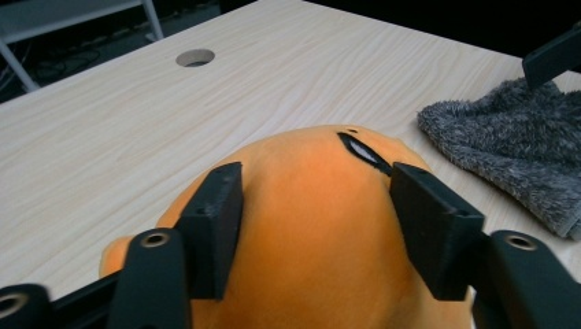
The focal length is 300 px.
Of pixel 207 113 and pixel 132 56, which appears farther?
pixel 132 56

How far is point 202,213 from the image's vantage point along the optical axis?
0.236 feet

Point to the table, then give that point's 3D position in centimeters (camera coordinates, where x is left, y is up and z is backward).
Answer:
(136, 129), at (14.9, 3.4, -28.5)

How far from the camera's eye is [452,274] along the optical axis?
0.07 meters

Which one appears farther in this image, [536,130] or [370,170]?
[536,130]

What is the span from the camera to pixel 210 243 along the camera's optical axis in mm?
71

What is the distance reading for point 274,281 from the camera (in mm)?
82

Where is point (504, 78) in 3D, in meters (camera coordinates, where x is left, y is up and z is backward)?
(-0.243, 0.097, -0.334)

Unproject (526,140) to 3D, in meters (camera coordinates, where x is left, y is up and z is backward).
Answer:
(-0.176, 0.018, -0.220)

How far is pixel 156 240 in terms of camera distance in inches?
2.63

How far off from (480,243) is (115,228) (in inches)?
8.77

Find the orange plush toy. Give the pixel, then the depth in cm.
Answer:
[308, 233], 8.5 cm

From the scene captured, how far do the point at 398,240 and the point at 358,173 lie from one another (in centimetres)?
2.4

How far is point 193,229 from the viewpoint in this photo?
0.07 m

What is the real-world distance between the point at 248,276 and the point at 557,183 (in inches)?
8.72

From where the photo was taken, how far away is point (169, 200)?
0.23m

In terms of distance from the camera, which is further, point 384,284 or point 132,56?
point 132,56

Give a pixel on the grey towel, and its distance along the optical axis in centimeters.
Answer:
[507, 147], 22.8 centimeters

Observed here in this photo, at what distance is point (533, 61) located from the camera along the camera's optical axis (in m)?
0.21

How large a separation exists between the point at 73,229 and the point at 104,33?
7.267 feet
